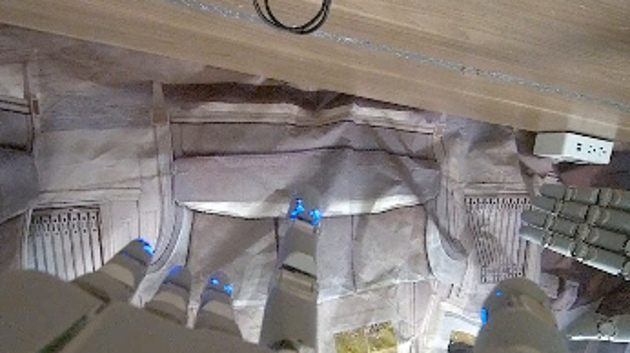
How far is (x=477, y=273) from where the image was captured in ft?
2.95

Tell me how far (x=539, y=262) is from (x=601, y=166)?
0.28m

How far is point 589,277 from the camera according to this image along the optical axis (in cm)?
107.4

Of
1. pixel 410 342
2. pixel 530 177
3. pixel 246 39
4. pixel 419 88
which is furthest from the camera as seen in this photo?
pixel 530 177

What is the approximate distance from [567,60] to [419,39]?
165 millimetres

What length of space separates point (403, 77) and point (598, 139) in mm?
561

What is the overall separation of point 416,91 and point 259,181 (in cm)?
29.9

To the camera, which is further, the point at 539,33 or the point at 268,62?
the point at 268,62

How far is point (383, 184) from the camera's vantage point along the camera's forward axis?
835mm

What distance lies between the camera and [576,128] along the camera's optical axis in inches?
34.65

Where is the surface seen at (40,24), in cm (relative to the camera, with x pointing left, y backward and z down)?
(39.3, -56.3, -20.0)

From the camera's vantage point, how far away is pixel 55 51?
591mm

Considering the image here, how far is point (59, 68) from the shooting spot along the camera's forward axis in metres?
0.59

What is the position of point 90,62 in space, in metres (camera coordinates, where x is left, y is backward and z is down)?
(0.349, -0.610, -0.161)

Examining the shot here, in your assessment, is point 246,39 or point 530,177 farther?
point 530,177

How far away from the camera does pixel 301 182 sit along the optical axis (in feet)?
2.52

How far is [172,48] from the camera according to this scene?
2.005ft

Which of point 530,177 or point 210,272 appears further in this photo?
point 530,177

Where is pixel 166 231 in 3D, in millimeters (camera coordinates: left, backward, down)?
(254, -656, 87)

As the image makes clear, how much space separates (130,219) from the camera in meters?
0.60

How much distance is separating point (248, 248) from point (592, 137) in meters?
0.76

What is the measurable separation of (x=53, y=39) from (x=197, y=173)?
28.0cm

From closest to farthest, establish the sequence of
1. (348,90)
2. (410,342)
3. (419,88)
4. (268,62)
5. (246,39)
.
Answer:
1. (246,39)
2. (268,62)
3. (419,88)
4. (348,90)
5. (410,342)
